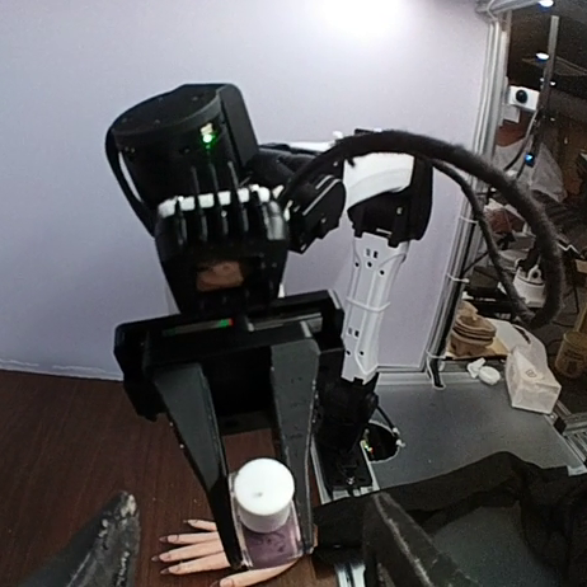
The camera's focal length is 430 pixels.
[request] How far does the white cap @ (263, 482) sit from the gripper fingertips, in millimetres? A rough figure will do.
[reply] 12 mm
